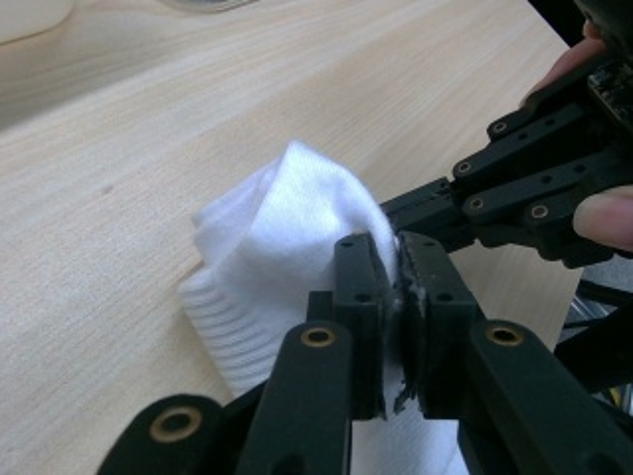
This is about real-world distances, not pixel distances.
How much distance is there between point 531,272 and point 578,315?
121.6cm

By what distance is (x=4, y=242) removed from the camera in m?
0.14

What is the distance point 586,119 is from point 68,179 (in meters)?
0.18

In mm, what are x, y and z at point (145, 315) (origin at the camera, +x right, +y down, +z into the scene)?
(-56, 26, 145)

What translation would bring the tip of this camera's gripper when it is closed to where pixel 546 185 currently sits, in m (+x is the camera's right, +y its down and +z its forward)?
(0.055, -0.024, 0.019)

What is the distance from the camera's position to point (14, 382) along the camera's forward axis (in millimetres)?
124

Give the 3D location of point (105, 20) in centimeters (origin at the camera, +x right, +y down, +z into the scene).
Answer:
(-8.7, -9.0, 18.5)

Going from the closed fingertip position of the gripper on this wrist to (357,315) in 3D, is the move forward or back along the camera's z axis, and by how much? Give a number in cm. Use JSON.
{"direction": "back", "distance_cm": 3.5}

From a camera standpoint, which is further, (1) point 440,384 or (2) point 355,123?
(2) point 355,123

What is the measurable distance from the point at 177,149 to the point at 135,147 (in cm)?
1.5

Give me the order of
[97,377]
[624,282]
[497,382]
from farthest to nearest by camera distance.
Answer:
[624,282] > [97,377] > [497,382]

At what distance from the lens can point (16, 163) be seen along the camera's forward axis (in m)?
0.15

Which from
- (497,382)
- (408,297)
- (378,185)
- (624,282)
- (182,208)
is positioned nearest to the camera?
(497,382)

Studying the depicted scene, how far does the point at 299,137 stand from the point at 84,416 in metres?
0.14

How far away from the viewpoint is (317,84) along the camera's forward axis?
22.4cm

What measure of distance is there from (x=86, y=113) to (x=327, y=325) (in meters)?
0.14

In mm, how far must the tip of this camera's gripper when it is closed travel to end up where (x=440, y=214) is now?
52

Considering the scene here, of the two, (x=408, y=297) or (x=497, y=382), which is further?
(x=408, y=297)

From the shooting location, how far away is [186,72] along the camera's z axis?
0.627 ft

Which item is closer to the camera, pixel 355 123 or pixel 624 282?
pixel 355 123

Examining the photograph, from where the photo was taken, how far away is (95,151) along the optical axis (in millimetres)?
160

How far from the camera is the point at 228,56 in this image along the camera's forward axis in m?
0.20

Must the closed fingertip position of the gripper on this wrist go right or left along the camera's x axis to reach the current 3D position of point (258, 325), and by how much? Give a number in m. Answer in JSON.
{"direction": "left", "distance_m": 0.035}

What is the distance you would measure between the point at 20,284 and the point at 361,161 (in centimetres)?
14.6

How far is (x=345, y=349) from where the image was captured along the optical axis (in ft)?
0.22

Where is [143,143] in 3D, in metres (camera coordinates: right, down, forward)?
(-0.066, -0.036, 0.169)

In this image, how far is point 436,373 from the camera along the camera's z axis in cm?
7.6
